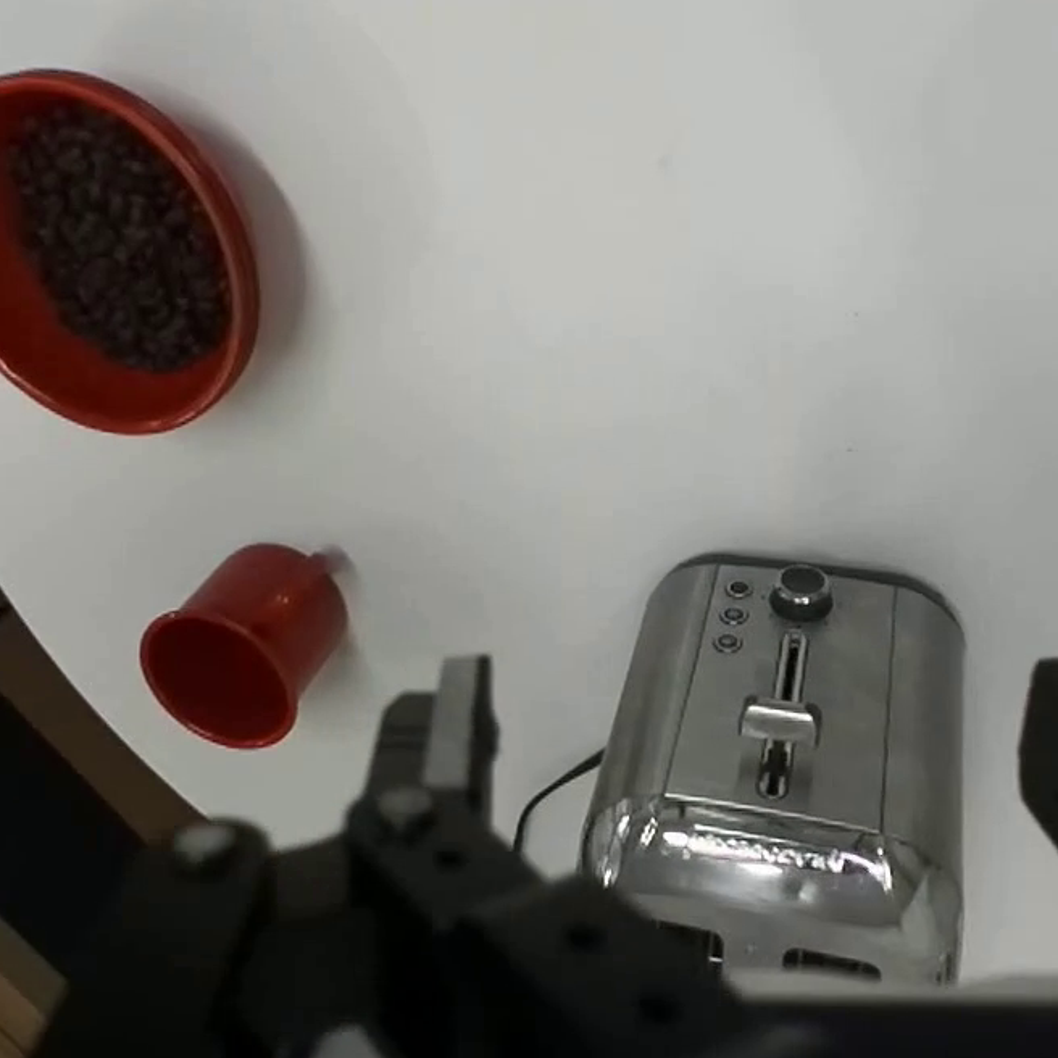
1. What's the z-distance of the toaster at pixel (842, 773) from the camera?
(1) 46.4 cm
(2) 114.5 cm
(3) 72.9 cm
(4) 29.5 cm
(1) 46.4 cm
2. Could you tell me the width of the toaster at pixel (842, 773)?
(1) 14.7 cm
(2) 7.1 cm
(1) 14.7 cm
